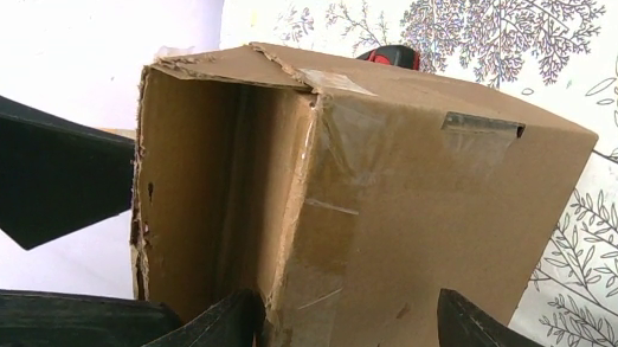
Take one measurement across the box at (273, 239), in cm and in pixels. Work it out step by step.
True size ≈ 13.2 cm
Opposite edges: (132, 214), (526, 284)
Apparent size = √((526 − 132)² + (284 − 214)²) = 400 px
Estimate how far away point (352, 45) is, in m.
0.293
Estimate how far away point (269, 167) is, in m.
0.122
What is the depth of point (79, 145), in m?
0.166
